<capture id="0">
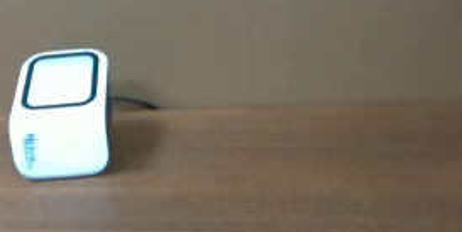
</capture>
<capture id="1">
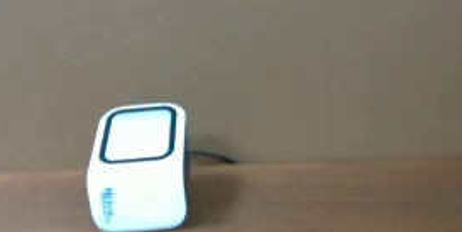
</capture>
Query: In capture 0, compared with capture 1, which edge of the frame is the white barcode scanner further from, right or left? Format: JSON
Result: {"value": "right"}
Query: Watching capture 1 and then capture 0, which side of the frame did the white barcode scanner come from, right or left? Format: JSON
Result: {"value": "right"}
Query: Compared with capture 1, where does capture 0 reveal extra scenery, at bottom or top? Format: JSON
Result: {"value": "bottom"}
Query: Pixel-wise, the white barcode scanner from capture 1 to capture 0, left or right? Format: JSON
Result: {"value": "left"}
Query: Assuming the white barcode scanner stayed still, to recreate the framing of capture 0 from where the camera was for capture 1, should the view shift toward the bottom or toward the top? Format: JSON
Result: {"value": "toward the bottom"}
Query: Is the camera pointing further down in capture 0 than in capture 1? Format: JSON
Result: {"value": "yes"}
